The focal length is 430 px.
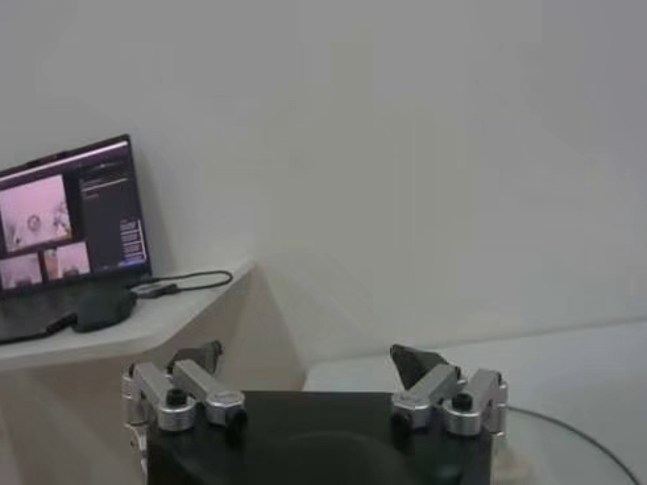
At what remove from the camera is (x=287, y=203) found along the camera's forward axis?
2.430 ft

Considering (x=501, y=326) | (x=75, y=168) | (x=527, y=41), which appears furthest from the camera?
(x=75, y=168)

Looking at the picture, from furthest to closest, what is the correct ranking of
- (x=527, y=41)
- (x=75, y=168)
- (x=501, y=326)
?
1. (x=75, y=168)
2. (x=501, y=326)
3. (x=527, y=41)

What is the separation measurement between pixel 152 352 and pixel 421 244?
0.557m

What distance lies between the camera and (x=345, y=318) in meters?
0.757

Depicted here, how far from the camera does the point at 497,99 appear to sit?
662 mm

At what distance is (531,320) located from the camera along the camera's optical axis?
0.702 meters

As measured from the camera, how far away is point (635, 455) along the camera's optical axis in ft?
1.411

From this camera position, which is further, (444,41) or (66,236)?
(66,236)

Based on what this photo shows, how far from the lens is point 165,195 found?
0.777 meters

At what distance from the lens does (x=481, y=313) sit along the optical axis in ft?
2.346

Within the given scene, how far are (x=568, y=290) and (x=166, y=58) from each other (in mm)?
757

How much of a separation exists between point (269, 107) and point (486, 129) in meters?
0.344

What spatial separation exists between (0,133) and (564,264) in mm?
1046

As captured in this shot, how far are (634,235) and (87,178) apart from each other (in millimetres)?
894

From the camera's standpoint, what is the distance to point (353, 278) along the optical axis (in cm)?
74.3

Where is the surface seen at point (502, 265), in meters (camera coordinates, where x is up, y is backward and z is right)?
(-0.036, -0.698, 0.278)

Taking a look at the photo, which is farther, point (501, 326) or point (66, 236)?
point (66, 236)

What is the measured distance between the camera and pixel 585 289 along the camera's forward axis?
683mm

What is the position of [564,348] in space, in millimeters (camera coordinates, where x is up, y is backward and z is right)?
(-151, -641, 343)

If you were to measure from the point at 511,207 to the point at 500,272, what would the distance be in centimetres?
10.2

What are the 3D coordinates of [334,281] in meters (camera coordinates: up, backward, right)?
(-0.067, -0.750, 0.017)

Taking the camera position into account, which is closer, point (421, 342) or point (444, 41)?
point (444, 41)
